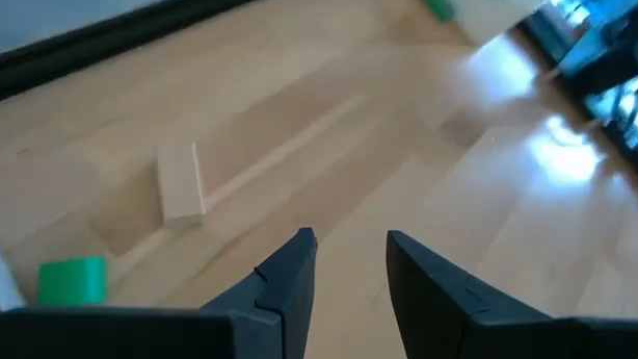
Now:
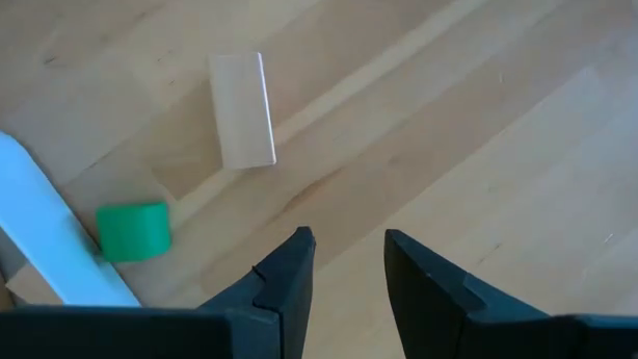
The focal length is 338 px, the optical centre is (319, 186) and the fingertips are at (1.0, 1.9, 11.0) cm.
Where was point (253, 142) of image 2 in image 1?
[188, 199]
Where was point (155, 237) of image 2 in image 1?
[94, 287]
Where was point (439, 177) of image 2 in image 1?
[329, 230]
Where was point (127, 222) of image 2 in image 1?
[71, 272]
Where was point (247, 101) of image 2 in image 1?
[185, 171]
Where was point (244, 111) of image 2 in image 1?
[182, 178]
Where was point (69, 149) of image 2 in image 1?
[24, 216]
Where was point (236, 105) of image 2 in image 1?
[176, 174]
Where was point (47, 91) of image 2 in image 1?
[16, 172]
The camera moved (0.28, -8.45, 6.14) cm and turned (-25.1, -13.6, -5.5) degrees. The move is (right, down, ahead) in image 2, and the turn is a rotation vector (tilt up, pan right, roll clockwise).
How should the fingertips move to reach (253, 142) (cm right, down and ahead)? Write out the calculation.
Same point in image 1: (188, 199)
Lens distortion: small
Corrected for the turn = (188, 199) rotated by (25.1, 13.6, 5.5) degrees = (274, 37)
Parallax in y = 37 - 142 = -105 px
Pixels from centre = 37 - 186 = -149 px
Depth = (focal length · move down - pixels from centre · move ahead) / parallax = (338 · (-8.45) - (-149) · 6.14) / (-105) = (-2856.1 - (-914.86)) / (-105) = -1941.24 / (-105) = 18.5 cm
Right of the camera = (x - centre x) · depth / focal length = (253 - 319) · 18.5 / 338 = -3.6 cm
Down from the camera = (y - centre y) · depth / focal length = (142 - 186) · 18.5 / 338 = -2.4 cm
From the fingertips = (right, down, depth) - fingertips = (-3.6, -2.4, 18.5) - (1.0, 1.9, 11.0) = (-4.6, -4.3, 7.5) cm
Between the fingers? no
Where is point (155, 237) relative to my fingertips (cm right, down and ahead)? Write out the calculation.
Same point in image 1: (94, 287)
Lens distortion: small
Corrected for the turn = (94, 287) rotated by (25.1, 13.6, 5.5) degrees = (198, 117)
Parallax in y = 117 - 237 = -120 px
Pixels from centre = 117 - 186 = -69 px
Depth = (focal length · move down - pixels from centre · move ahead) / parallax = (338 · (-8.45) - (-69) · 6.14) / (-120) = (-2856.1 - (-423.66)) / (-120) = -2432.44 / (-120) = 20.3 cm
Right of the camera = (x - centre x) · depth / focal length = (155 - 319) · 20.3 / 338 = -9.8 cm
Down from the camera = (y - centre y) · depth / focal length = (237 - 186) · 20.3 / 338 = 3.1 cm
From the fingertips = (right, down, depth) - fingertips = (-9.8, 3.1, 20.3) - (1.0, 1.9, 11.0) = (-10.8, 1.2, 9.3) cm
Between the fingers? no
